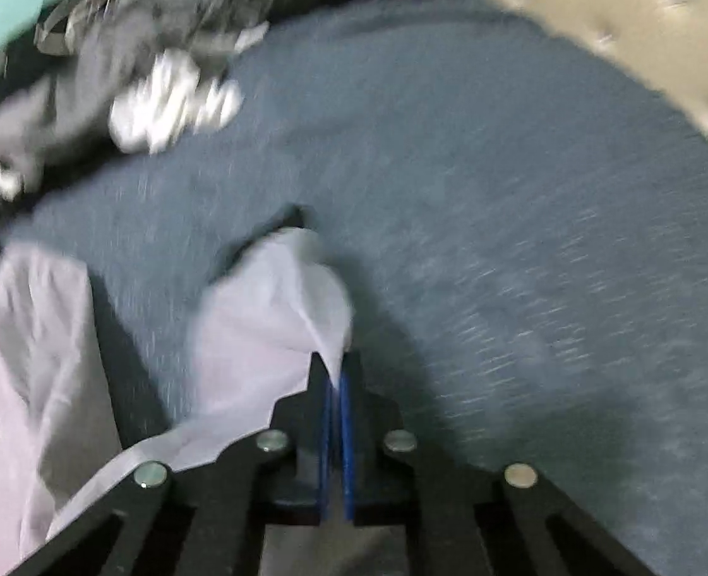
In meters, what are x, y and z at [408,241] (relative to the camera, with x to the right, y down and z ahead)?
(0.034, -0.028, 0.233)

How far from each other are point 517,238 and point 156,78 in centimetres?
42.7

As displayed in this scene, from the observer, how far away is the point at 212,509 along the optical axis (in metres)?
0.058

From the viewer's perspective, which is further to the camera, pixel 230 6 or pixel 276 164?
pixel 230 6

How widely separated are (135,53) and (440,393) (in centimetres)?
47.6

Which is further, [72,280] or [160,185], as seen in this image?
[160,185]

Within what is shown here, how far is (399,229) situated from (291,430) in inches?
6.87

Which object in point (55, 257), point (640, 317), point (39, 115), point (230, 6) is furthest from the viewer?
point (230, 6)

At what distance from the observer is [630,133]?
23.7cm

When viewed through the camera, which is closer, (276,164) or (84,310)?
(84,310)

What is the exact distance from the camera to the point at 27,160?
324 mm

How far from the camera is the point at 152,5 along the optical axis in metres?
0.383

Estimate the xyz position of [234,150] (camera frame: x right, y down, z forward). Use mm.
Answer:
(-112, -129, 338)

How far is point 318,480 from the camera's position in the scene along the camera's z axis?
0.072 m

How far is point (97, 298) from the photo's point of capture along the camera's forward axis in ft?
0.847

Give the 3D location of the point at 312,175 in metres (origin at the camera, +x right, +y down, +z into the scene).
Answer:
(-0.032, -0.087, 0.292)

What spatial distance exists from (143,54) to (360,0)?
0.380 metres

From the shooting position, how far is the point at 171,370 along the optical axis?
0.214 m

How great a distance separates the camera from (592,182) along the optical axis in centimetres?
22.2

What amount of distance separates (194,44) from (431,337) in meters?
0.501

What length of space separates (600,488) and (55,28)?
2.281ft

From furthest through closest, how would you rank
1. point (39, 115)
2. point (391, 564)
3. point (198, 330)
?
1. point (39, 115)
2. point (198, 330)
3. point (391, 564)

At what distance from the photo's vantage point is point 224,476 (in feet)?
0.219
